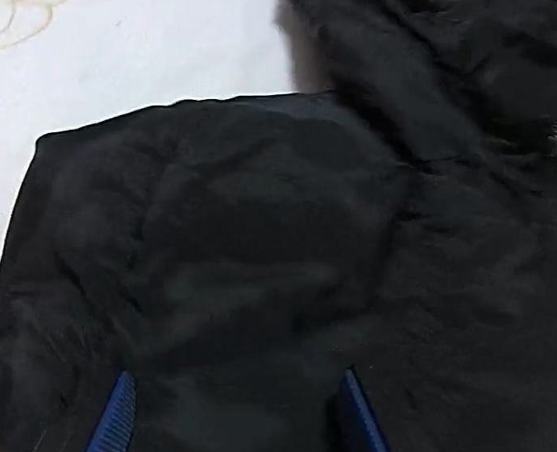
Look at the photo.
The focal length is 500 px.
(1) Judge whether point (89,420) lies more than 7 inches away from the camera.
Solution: nope
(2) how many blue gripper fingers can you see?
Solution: there are two blue gripper fingers.
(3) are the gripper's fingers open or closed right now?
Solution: they're open, with a wide gap between them.
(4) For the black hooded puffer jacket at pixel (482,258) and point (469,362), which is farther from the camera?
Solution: the black hooded puffer jacket at pixel (482,258)
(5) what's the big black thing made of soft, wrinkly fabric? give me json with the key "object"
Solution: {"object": "black garment, probably a jacket"}
